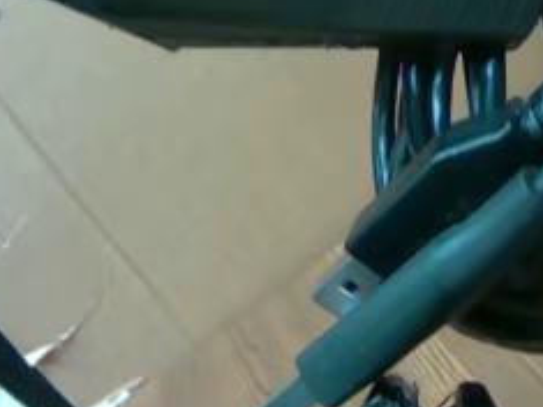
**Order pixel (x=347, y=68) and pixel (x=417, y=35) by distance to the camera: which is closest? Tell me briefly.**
Should be pixel (x=417, y=35).

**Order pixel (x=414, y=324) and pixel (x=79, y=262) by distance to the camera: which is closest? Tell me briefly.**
Should be pixel (x=414, y=324).

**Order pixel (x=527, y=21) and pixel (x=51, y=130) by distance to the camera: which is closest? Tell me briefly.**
Should be pixel (x=527, y=21).

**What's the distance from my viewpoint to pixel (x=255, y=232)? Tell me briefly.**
I'd say 96.1 cm.

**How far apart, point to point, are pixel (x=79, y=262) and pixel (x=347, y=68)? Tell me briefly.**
approx 37.9 cm

